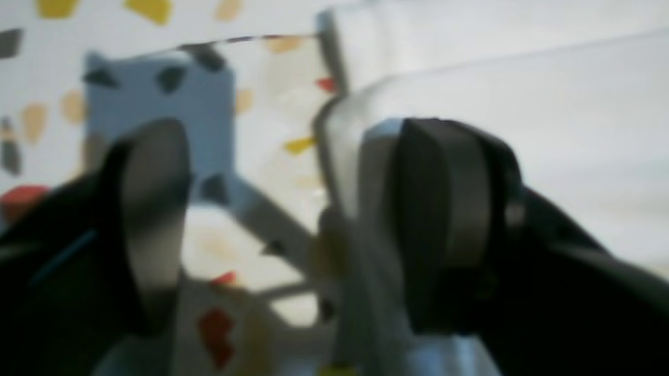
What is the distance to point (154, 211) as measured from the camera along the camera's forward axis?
8.9cm

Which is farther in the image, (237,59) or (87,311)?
(237,59)

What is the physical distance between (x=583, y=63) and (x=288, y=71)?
76mm

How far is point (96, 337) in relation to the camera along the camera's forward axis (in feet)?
0.255

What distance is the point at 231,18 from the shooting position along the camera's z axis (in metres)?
0.133

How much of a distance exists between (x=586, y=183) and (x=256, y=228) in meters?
0.084

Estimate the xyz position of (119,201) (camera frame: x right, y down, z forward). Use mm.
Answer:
(-34, 2, 77)

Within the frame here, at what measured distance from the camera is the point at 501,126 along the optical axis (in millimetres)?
128

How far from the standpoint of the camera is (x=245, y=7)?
0.133 meters

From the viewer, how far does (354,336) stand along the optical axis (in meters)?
0.131

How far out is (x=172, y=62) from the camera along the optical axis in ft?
0.433

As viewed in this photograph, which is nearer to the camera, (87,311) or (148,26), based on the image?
(87,311)

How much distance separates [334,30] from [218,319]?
8.2 cm

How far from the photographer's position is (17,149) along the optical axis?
129mm

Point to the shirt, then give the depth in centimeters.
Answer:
(630,132), 13.2 centimeters

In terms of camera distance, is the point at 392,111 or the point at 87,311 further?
the point at 392,111

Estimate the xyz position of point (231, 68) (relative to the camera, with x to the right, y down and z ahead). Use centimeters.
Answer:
(-2.7, -3.2, 13.3)

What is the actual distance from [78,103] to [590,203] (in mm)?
134
